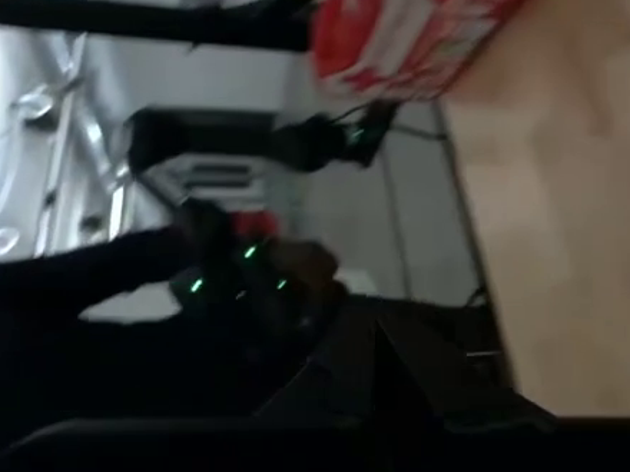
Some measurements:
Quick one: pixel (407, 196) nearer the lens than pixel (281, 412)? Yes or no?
No.
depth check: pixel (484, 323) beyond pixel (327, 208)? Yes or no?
No.
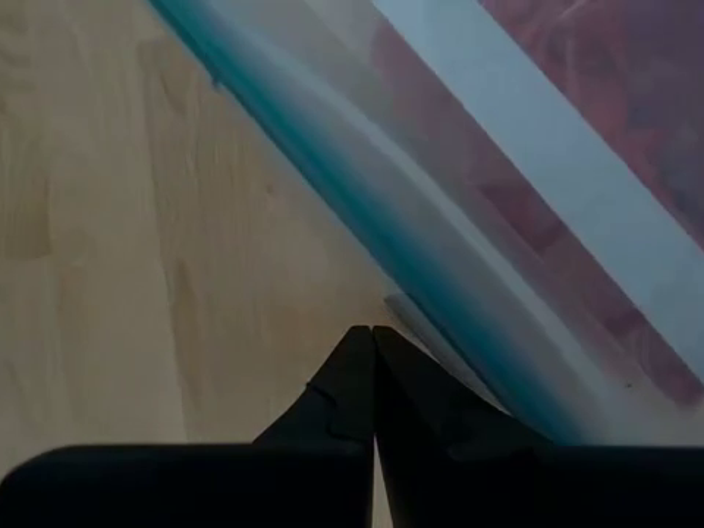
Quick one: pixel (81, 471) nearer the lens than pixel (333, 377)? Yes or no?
Yes.
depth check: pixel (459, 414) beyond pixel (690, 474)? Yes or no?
Yes.
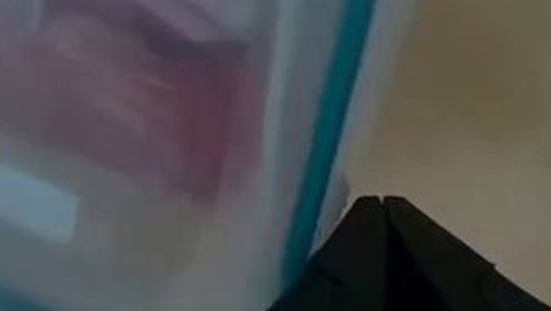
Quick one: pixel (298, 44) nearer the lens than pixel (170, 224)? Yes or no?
Yes.
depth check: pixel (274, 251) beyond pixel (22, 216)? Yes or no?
No.
